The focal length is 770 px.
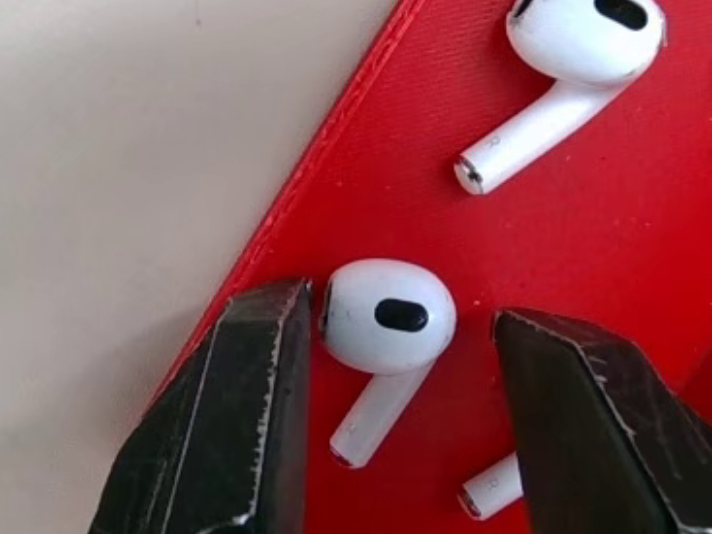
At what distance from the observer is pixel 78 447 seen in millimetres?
107

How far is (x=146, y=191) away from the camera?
0.099 m

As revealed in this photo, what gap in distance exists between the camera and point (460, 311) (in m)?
0.110

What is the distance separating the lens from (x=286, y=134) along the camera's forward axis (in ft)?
0.328

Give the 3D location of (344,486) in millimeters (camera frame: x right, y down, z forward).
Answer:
(-2, 33, 115)

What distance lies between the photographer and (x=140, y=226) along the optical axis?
0.100 metres

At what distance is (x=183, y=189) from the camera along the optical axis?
0.100m

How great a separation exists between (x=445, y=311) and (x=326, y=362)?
0.061 ft

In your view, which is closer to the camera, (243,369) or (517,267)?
(243,369)

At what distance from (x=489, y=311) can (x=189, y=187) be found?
45 millimetres

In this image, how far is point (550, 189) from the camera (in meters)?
0.107

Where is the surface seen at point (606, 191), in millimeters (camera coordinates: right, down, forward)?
(35, -11, 109)

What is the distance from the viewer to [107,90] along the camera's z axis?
0.312ft

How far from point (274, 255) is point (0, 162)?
0.118 feet

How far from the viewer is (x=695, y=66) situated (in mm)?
106

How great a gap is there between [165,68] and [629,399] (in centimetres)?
6.6

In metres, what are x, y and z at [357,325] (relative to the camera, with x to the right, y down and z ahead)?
(0.000, 0.008, 0.102)

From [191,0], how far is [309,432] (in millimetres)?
61

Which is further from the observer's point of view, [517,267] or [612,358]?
[517,267]

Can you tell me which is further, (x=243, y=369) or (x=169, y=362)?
(x=169, y=362)
